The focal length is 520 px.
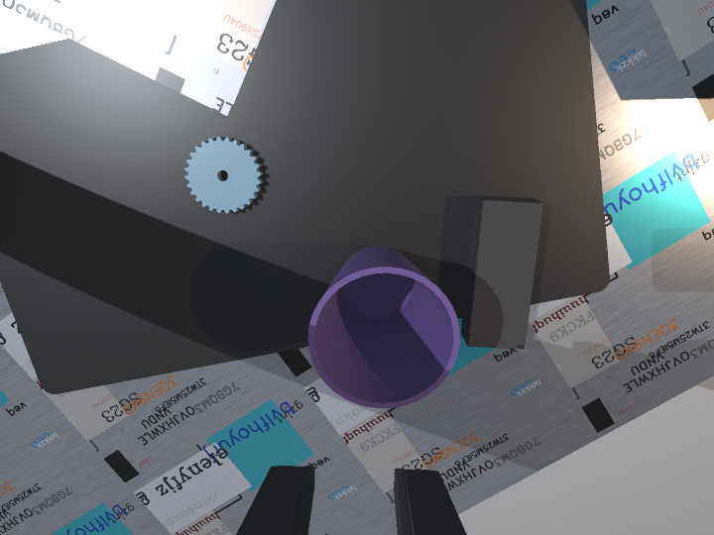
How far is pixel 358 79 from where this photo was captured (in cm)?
31.1

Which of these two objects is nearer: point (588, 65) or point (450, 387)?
point (588, 65)

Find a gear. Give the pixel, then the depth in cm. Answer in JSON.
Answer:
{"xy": [211, 178], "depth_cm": 31.7}

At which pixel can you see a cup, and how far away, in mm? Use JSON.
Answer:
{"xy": [383, 331], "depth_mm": 328}

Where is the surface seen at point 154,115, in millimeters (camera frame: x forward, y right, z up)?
(316, -122, 92)

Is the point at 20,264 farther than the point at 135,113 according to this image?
Yes

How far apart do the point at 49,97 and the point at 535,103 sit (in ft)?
0.954

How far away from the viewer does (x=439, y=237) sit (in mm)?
334

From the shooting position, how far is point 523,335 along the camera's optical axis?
32.6 centimetres

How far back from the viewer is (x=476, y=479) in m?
0.379

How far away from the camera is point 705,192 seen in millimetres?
327

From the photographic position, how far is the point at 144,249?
337 millimetres

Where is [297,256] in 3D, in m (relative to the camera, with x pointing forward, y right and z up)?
(0.338, -0.039, 0.007)

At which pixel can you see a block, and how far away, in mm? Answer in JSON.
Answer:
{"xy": [501, 270], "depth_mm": 316}

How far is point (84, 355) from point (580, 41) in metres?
0.372

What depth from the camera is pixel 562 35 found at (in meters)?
0.304

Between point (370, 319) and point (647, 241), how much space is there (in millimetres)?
184

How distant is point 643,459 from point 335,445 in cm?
122.5

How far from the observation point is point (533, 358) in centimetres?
35.5
